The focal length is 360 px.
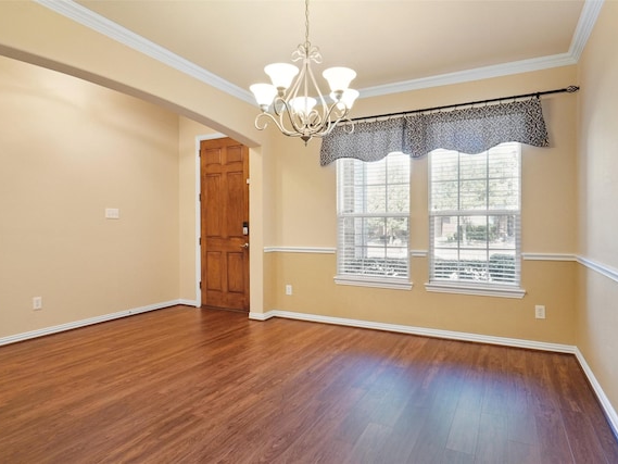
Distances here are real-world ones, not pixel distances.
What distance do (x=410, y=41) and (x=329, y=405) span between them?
9.45ft

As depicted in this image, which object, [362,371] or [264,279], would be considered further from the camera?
[264,279]

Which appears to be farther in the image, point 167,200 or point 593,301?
point 167,200

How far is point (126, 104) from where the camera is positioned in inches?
191

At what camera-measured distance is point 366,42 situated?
305cm

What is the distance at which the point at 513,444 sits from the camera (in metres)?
1.94

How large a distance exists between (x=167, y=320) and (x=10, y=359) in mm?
1626

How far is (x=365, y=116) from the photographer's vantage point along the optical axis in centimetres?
414

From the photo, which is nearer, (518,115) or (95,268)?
(518,115)

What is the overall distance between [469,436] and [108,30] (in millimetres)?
3676

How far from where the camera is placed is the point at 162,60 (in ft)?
10.6

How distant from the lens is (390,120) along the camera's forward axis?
3.95 m

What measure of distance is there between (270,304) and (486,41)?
3625mm

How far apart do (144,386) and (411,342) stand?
2414 mm

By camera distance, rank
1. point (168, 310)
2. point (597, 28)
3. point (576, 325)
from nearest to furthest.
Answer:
1. point (597, 28)
2. point (576, 325)
3. point (168, 310)

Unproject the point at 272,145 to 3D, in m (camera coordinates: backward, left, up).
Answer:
(-4.69, 0.47, 1.12)

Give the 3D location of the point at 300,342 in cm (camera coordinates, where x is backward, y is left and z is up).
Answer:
(-366, 9, -111)

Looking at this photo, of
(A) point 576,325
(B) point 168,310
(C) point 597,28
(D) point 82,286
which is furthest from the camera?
(B) point 168,310

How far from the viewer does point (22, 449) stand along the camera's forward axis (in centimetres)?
196

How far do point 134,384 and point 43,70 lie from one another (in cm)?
346

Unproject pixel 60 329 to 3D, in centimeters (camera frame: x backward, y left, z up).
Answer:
(-411, 276, -109)

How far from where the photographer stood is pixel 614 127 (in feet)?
6.92

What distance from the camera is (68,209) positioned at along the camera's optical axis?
166 inches
